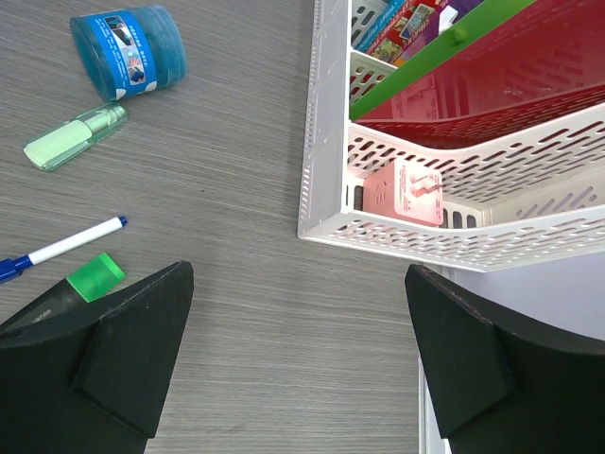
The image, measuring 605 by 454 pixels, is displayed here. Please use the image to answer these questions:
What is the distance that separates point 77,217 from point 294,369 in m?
0.22

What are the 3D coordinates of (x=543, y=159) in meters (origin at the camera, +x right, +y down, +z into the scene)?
(0.223, -0.063, 0.341)

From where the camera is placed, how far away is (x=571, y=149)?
12.79 inches

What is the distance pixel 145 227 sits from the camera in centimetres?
31.3

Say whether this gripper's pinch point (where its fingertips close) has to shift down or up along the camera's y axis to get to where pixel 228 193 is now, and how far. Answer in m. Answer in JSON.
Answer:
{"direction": "up", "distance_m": 0.049}

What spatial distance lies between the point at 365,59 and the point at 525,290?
305 mm

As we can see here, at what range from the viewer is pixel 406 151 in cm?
35.4

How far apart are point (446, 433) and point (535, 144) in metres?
0.30

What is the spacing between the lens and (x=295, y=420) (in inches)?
12.63

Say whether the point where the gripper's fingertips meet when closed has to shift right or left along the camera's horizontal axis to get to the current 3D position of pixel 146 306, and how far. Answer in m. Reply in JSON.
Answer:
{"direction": "left", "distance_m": 0.043}

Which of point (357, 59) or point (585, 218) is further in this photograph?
point (357, 59)

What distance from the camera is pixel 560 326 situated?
37.1 cm

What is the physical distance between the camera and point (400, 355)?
1.248ft

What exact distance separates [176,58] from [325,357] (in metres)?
0.30

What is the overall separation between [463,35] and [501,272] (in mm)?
311

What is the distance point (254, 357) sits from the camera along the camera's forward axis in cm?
32.1

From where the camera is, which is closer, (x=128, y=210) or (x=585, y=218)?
(x=585, y=218)

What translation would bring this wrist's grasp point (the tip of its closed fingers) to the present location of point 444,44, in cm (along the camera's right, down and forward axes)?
(9.0, -13.1, 7.9)

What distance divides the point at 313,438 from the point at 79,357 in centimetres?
29.9

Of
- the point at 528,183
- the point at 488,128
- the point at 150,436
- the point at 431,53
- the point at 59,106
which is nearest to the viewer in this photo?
the point at 150,436

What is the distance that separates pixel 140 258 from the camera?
305 millimetres

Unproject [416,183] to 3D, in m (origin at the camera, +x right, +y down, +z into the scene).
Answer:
(0.110, -0.042, 0.363)

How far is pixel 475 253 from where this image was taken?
38.6 cm

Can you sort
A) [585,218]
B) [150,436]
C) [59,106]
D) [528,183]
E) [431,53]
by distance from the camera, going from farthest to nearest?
[528,183], [59,106], [585,218], [431,53], [150,436]

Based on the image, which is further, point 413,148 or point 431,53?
point 413,148

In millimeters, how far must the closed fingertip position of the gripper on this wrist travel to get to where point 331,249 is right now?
233

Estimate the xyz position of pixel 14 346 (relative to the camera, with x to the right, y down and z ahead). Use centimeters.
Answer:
(-4.9, 2.0, 6.2)
